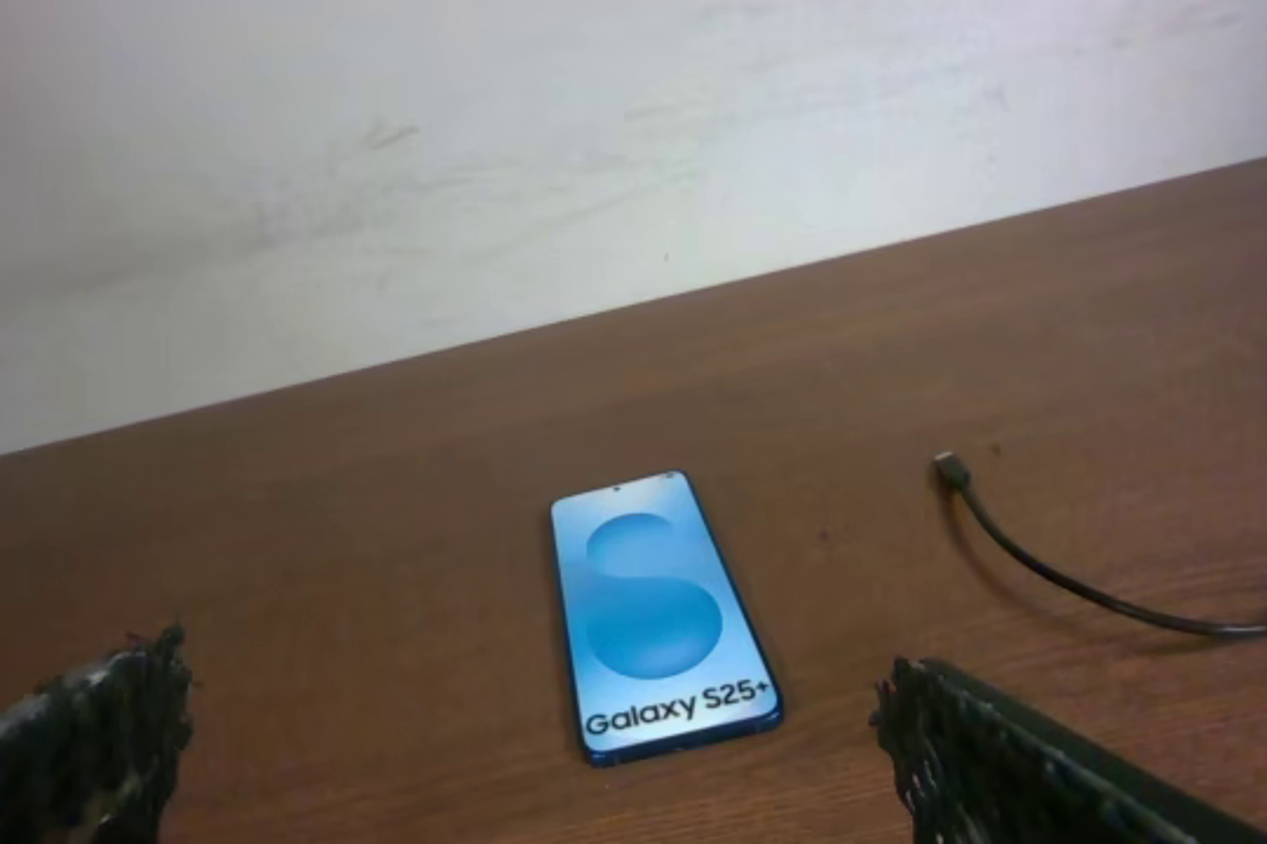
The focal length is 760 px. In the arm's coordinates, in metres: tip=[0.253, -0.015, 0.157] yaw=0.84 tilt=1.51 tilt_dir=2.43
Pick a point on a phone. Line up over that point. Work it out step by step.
Phone: at (672, 678)
Spot straight below the gripper: below the image
Gap right in the image ≈ 0.011 m
Gap up in the image ≈ 0.142 m
Image right, in the arm's axes = (cos(yaw), sin(yaw)) = (cos(0.84), sin(0.84)) = (0.667, 0.745)
Image up, in the arm's axes = (-sin(yaw), cos(yaw)) = (-0.745, 0.667)
Move = gap right · image right + gap up · image up = 0.011 · (0.667, 0.745) + 0.142 · (-0.745, 0.667) = (-0.098, 0.103) m
Goal = tip + move = (0.253, -0.015) + (-0.098, 0.103) = (0.155, 0.088) m
Distance to move = √((-0.098)² + 0.103²) = 0.142 m
Lined up already (within 0.02 m)? 0.142 ≥ 0.02, so no
